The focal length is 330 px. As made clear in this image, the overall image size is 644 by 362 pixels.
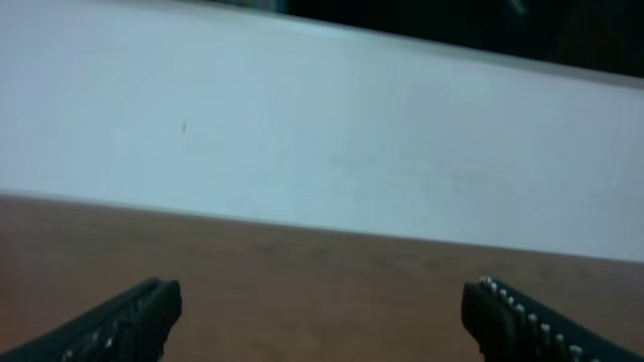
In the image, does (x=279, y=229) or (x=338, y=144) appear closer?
(x=338, y=144)

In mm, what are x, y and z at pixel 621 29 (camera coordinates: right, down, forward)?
(571, -292, 625)

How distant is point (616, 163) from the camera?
0.667 m

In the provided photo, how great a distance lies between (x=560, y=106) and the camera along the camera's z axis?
24.16 inches

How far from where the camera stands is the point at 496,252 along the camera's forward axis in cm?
67.6

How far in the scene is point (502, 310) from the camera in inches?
3.23

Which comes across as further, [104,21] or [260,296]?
[104,21]

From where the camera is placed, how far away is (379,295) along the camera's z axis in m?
0.481

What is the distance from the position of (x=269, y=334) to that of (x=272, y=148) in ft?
1.026

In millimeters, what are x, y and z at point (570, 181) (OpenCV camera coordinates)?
(503, 0, 664)

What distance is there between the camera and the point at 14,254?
446mm

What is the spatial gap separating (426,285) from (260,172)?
1.118ft

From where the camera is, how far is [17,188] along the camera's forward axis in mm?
586

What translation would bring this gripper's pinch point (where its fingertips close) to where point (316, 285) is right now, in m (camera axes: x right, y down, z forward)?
(-0.011, 0.119, 0.387)

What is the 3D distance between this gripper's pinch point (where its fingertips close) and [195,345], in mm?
322

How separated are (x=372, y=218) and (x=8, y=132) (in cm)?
66.1

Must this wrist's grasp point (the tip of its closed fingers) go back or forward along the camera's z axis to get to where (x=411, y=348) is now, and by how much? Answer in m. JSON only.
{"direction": "forward", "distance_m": 0.294}

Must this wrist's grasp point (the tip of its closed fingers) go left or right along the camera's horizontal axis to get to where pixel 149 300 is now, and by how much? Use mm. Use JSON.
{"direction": "left", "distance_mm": 44}

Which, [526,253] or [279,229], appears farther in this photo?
[526,253]

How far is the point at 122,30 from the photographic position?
52.1cm

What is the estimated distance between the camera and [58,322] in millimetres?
352

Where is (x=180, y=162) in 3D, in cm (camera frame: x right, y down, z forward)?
(-25.7, -3.4, 58.2)

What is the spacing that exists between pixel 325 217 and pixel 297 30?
1.092 feet

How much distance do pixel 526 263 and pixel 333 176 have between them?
42.6 centimetres

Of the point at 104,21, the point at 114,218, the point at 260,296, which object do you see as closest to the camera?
the point at 260,296

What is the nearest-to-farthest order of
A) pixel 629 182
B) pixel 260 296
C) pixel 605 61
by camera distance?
1. pixel 260 296
2. pixel 605 61
3. pixel 629 182

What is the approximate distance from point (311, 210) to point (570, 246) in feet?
1.903
